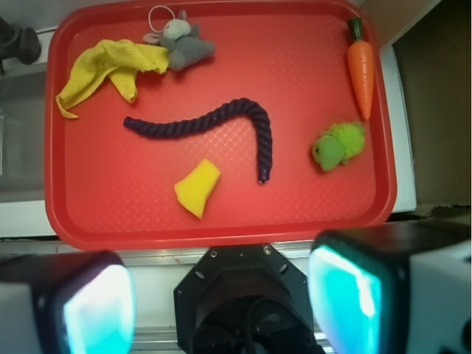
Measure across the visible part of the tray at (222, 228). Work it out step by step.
Actual size ≈ 39.8 cm
Edges: (46, 127), (387, 116)
Size in the image = √((387 - 46)² + (127 - 116)²) = 341 px
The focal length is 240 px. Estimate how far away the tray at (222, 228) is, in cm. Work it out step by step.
Depth = focal length × actual size / size in the image = 240 × 39.8 / 341 = 28.0 cm
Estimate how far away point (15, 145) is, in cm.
28.4
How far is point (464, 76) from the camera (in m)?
0.216
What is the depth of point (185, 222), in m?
0.279
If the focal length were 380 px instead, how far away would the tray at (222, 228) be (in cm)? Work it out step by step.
Depth = focal length × actual size / size in the image = 380 × 39.8 / 341 = 44.4 cm
